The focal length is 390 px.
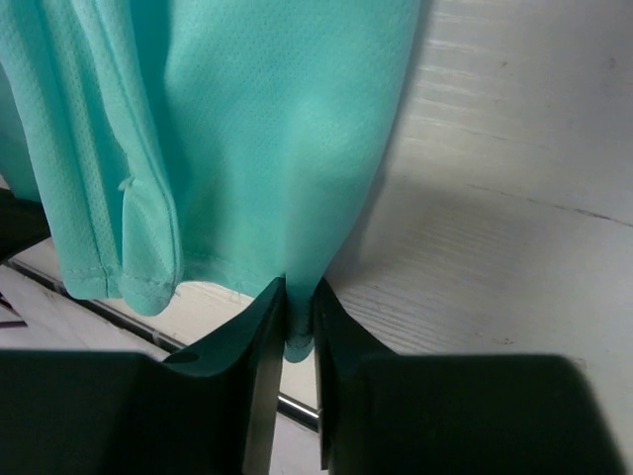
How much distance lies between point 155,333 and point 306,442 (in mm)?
117

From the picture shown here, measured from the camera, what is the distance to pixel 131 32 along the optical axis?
0.10 metres

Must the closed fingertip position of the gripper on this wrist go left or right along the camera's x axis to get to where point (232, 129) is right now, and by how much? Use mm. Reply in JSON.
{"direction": "left", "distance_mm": 19}

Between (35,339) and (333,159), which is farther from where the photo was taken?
(35,339)

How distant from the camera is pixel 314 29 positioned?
89 millimetres

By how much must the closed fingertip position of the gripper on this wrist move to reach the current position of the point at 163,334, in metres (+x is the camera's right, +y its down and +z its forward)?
(-0.091, 0.042, 0.096)

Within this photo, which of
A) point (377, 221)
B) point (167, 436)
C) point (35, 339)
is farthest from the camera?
point (35, 339)

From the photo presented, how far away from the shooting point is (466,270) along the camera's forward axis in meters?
0.12

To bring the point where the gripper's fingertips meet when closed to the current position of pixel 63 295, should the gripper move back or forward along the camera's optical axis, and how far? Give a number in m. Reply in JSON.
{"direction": "forward", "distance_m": 0.128}

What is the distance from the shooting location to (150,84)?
0.11 m

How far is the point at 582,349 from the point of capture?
0.369 feet

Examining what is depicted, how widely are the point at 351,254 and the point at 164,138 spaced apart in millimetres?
71

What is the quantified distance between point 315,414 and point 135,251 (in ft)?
0.44

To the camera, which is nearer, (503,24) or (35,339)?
(503,24)

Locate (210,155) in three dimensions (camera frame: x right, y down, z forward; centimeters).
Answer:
(-3.4, -2.8, 12.3)

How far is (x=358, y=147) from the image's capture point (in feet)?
0.33

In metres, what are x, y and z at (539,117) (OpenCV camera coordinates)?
(0.048, -0.027, 0.083)

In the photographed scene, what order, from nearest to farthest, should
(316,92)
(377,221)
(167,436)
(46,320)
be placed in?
(167,436) < (316,92) < (377,221) < (46,320)

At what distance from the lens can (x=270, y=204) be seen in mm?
126

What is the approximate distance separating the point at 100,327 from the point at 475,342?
10.07 inches

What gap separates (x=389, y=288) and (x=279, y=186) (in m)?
0.05

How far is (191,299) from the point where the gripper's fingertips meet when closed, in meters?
0.08

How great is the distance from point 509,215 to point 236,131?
0.261 ft

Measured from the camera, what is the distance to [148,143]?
0.376ft

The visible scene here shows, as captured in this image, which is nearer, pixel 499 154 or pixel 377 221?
pixel 499 154

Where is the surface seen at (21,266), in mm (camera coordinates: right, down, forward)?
(-229, 18, 296)

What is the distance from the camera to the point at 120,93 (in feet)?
0.35
